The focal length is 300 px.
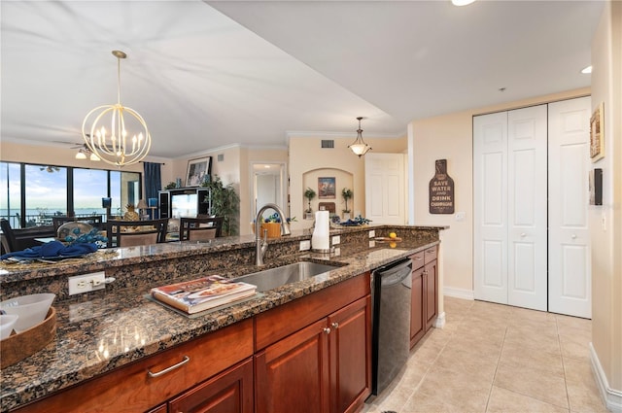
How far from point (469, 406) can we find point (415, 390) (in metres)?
0.33

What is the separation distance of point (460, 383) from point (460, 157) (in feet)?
9.33

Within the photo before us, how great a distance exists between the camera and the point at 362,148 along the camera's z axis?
4.88m

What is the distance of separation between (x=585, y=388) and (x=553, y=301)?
1627mm

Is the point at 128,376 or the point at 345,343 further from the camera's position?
the point at 345,343

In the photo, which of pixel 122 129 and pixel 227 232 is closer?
pixel 122 129

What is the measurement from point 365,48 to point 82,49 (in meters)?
2.54

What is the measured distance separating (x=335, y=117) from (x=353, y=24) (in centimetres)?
273

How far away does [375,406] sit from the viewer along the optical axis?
1.89m

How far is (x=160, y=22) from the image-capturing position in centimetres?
228

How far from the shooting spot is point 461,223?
3984 mm

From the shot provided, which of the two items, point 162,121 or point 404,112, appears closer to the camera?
point 404,112

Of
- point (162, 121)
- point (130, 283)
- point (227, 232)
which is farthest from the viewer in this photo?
point (227, 232)

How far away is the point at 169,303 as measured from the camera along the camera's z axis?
43.7 inches

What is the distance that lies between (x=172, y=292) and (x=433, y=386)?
1934 millimetres

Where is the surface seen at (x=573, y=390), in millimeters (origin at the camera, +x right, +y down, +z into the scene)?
(1805, 1261, 2031)

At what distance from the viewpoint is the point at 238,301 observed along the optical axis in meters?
1.14

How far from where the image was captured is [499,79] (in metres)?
2.98

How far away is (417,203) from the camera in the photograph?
433 cm

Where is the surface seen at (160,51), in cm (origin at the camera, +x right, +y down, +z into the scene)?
(-139, -143, 274)

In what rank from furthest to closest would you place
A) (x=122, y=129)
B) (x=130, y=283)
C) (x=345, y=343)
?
(x=122, y=129) → (x=345, y=343) → (x=130, y=283)

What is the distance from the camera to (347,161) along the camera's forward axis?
19.4 ft

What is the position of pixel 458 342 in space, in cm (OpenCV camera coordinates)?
(135, 125, 271)
